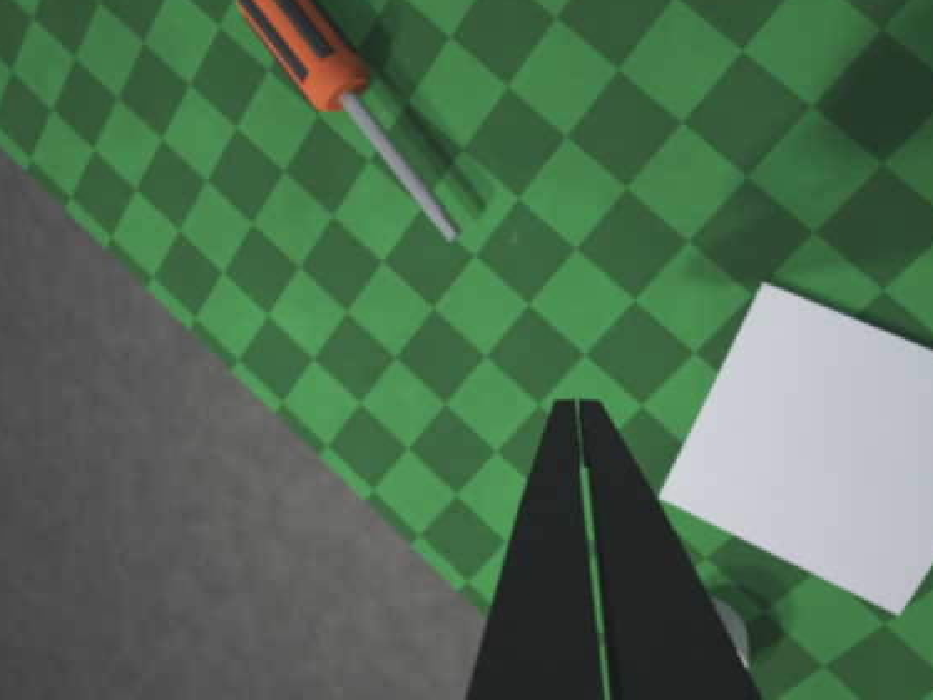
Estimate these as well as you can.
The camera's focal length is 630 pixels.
how much distance between gripper fingers and the tile 0.102 meters
Please find the distance between the screwdriver and the gripper's fingertips. 0.149 meters
Sideways move to line up with the spot at pixel (669, 82), please. right by 0.034 meters
how far ahead of the gripper tips is the spot at pixel (759, 289) along its axis 0.044 meters
